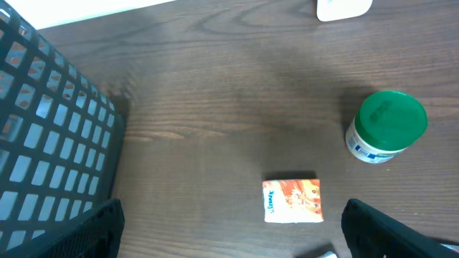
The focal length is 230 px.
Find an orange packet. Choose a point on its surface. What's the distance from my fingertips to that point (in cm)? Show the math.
Where the fingertips would meet: at (229, 211), depth ≈ 9.5 cm
Orange packet: at (290, 196), depth ≈ 29.4 cm
Ahead = object depth - fingertip depth = 29.4 - 9.5 = 19.9 cm
Right of the fingertips ≈ 7.6 cm
Down from the fingertips ≈ 5.1 cm
Total distance = √(ahead² + right² + down²) = √(19.9² + 7.6² + 5.1²) = 21.9 cm
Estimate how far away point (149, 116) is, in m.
0.428
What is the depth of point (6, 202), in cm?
22.1
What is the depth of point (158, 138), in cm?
40.6
